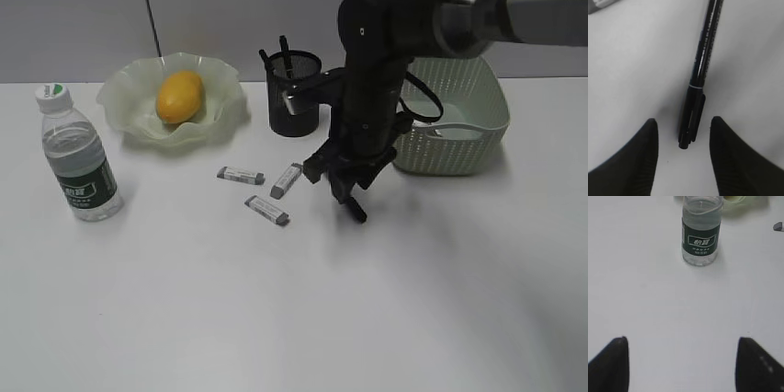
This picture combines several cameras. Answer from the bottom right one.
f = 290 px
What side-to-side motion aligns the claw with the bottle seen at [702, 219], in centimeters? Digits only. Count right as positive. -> 3.3
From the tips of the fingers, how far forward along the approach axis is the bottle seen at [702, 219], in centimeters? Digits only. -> 31.5
